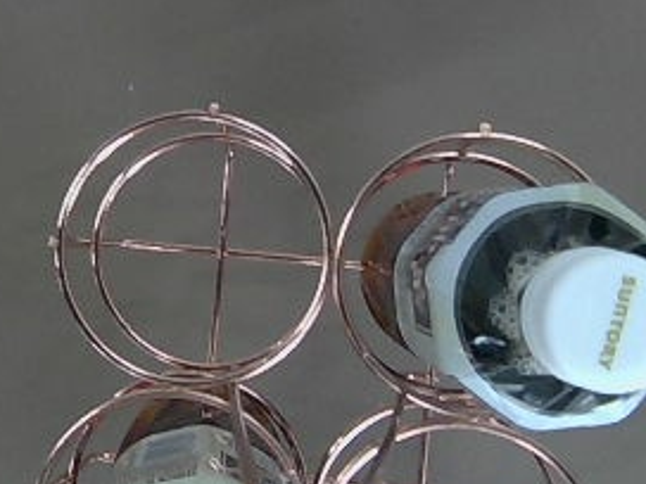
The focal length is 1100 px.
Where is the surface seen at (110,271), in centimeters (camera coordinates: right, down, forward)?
(-9.6, 1.4, 49.4)

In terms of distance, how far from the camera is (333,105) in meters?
0.49

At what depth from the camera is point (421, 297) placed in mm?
365

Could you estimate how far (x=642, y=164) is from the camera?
1.659ft

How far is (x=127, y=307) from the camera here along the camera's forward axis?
496 millimetres

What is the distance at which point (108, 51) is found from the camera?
1.587 feet

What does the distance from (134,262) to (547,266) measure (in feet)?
0.79

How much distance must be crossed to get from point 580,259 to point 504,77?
0.717 ft

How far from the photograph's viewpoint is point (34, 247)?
0.49m

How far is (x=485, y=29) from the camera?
49.5 centimetres

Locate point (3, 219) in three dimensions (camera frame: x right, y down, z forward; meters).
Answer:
(-0.144, -0.010, 0.488)

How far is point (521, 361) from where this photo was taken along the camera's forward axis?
31.8cm

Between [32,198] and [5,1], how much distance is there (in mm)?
89

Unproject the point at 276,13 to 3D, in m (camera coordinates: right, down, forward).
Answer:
(-0.020, -0.101, 0.487)

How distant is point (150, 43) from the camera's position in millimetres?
485

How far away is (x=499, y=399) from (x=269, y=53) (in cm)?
21.9

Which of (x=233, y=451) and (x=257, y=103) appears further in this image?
(x=257, y=103)

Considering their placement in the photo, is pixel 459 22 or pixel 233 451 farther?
pixel 459 22

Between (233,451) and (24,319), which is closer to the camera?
(233,451)

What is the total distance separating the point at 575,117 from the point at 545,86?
0.063 feet

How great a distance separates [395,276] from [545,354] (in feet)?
0.37
